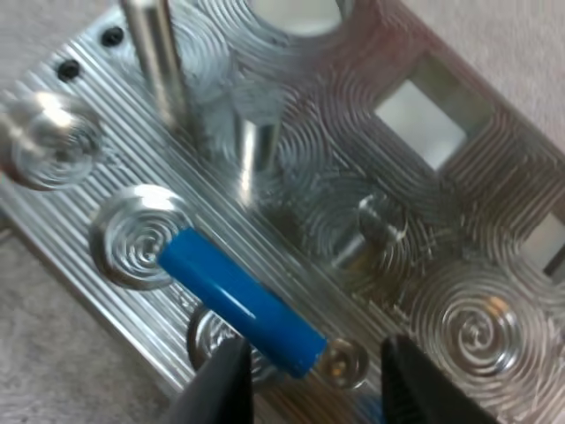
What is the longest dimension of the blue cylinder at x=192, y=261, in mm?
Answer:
64 mm
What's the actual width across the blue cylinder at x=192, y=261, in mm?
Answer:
17 mm
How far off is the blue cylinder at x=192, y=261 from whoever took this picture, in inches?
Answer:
7.3 in
